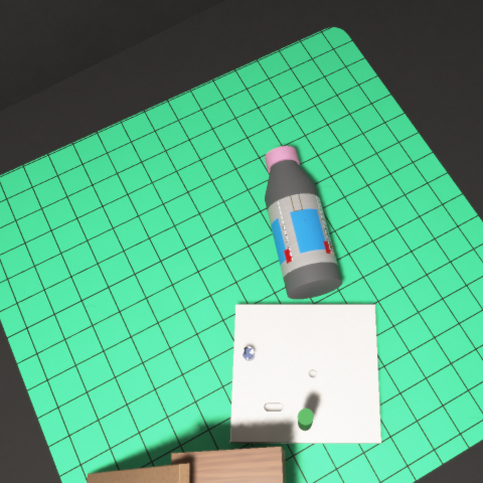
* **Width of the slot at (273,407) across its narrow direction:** 7 millimeters
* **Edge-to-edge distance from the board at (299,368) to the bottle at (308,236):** 5 millimeters
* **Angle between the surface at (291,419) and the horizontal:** 0°
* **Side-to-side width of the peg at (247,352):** 10 millimeters
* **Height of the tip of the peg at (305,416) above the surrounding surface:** 62 millimeters
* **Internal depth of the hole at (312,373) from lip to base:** 8 millimeters
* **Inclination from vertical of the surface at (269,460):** 90°
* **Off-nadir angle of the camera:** 22°
